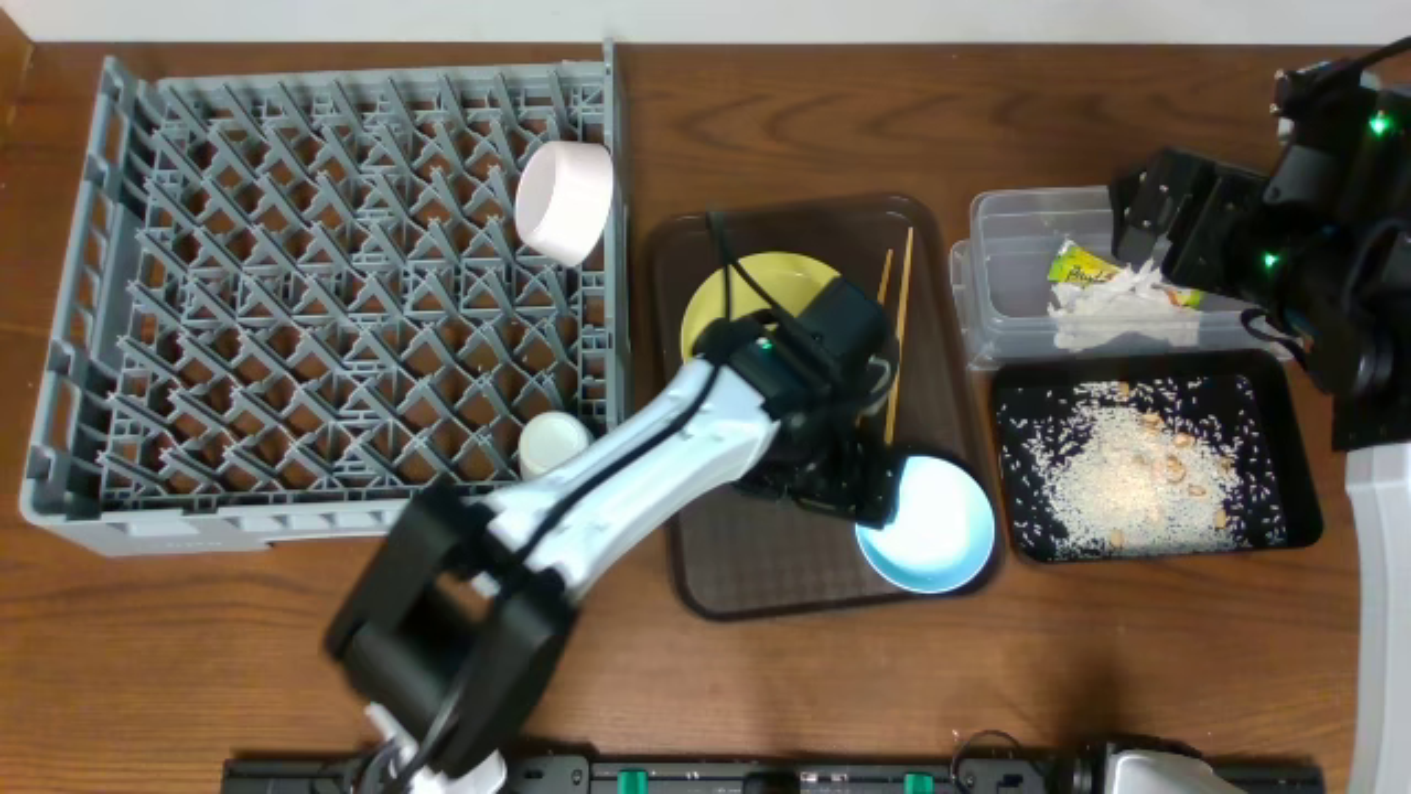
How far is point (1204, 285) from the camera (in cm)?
57.0
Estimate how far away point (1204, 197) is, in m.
0.548
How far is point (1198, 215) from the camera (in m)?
0.551
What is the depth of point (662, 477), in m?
0.512
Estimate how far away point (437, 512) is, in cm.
45.2
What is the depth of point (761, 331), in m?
0.607
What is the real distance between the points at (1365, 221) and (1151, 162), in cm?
13.6
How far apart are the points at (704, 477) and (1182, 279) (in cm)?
29.2
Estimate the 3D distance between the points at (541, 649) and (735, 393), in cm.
19.2
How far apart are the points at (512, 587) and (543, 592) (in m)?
0.030
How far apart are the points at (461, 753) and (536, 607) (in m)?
0.079
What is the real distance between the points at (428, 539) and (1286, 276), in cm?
44.1
